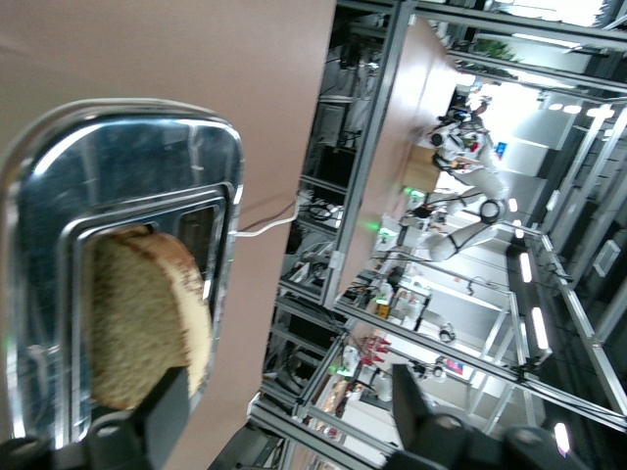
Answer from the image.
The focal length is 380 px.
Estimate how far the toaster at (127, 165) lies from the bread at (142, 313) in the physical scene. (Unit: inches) 2.6 in.
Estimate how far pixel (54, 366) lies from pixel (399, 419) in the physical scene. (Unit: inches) 5.7 in.
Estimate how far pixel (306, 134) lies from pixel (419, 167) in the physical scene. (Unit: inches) 65.5 in.
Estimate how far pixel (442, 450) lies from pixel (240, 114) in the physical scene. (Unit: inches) 20.3 in.
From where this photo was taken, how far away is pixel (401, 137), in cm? 175.8 cm.
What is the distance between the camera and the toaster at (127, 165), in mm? 160 mm.
